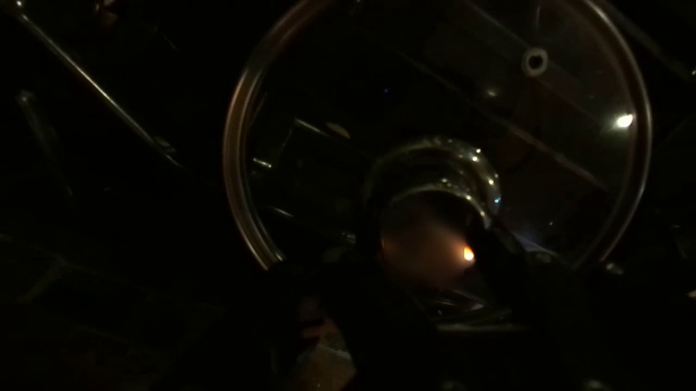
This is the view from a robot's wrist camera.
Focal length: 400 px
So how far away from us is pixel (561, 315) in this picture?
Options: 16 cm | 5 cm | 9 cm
9 cm
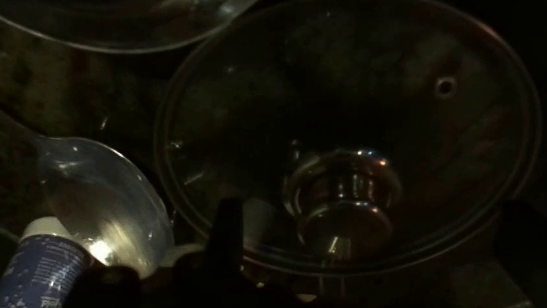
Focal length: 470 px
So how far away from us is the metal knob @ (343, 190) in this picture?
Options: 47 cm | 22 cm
22 cm
